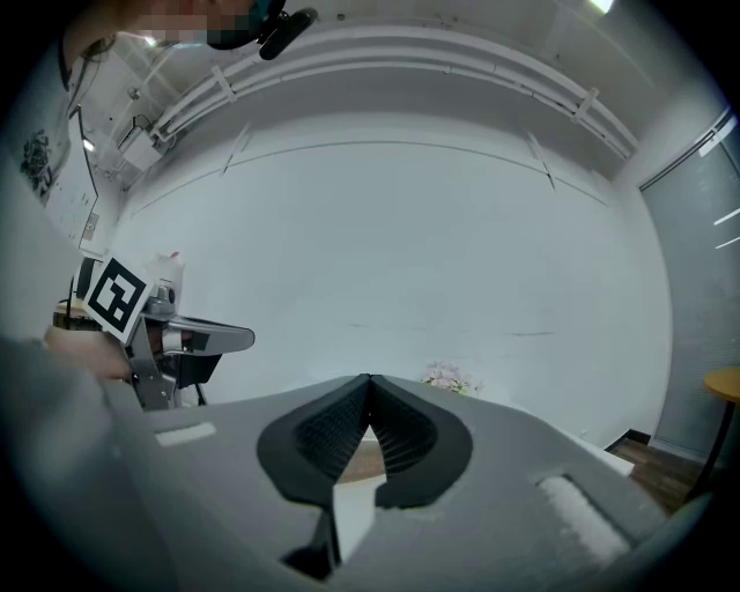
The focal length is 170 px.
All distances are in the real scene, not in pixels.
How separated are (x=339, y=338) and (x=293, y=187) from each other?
82.3 centimetres

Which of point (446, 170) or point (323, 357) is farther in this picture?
point (446, 170)

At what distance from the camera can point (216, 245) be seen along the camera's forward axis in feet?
2.69

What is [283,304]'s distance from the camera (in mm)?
732

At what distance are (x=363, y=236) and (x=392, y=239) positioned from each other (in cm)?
12.8

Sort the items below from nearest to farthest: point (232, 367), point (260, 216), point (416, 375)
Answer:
point (416, 375) < point (232, 367) < point (260, 216)

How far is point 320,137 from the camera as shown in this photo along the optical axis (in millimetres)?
870

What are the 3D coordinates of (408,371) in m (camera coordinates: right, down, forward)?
(0.149, 0.311, 0.645)

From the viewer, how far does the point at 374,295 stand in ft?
2.32

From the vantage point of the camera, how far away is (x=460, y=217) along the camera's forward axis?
723mm

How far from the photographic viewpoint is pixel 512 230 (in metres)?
0.69

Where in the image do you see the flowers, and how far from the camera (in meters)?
(448,378), 0.513 meters

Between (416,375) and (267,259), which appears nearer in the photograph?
(416,375)

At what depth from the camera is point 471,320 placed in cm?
65.1

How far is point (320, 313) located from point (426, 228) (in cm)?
58.9

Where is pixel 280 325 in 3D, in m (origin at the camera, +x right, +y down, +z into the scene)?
(-0.401, 0.145, 0.719)

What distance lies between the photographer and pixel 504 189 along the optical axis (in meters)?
0.73

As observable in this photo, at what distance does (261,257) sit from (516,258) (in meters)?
1.22
